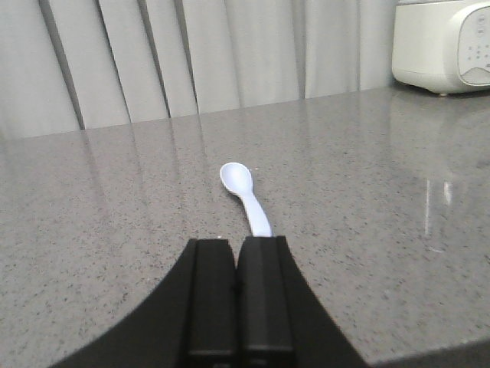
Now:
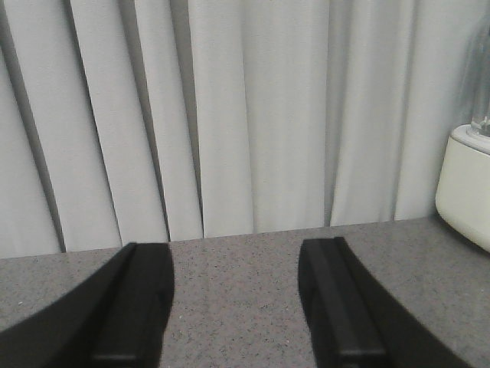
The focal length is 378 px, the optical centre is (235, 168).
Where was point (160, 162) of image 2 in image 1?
[156, 44]
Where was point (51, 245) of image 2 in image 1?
[73, 125]
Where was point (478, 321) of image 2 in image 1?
[416, 121]
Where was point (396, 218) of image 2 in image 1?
[361, 88]
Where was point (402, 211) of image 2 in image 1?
[365, 81]
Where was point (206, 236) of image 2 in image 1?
[200, 112]
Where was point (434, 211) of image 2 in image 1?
[392, 79]
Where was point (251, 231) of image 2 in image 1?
[238, 107]
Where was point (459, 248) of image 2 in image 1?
[411, 96]
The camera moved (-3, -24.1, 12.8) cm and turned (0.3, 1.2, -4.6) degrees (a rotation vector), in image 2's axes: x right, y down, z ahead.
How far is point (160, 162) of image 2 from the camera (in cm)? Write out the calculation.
In image 1: (156, 44)
Lens distortion: small
Without the rotation = (156, 44) rotated by (-0.3, -1.2, 4.6) degrees = (158, 39)
Disparity in y = 39 − 162 = -123 px
Pixels from centre = 39 − 168 = -129 px
Depth = (focal length × move down − pixels from centre × move ahead) / disparity = (378 × (-24.1) − (-129) × 12.8) / (-123) = (-9109.8 − (-1651.2)) / (-123) = -7458.6 / (-123) = 60.6 cm
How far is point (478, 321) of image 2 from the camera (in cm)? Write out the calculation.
In image 1: (416, 121)
Lens distortion: small
Without the rotation = (416, 121) rotated by (-0.3, -1.2, 4.6) degrees = (409, 138)
Disparity in y = 138 − 321 = -183 px
Pixels from centre = 138 − 168 = -30 px
Depth = (focal length × move down − pixels from centre × move ahead) / disparity = (378 × (-24.1) − (-30) × 12.8) / (-183) = (-9109.8 − (-384)) / (-183) = -8725.8 / (-183) = 47.7 cm
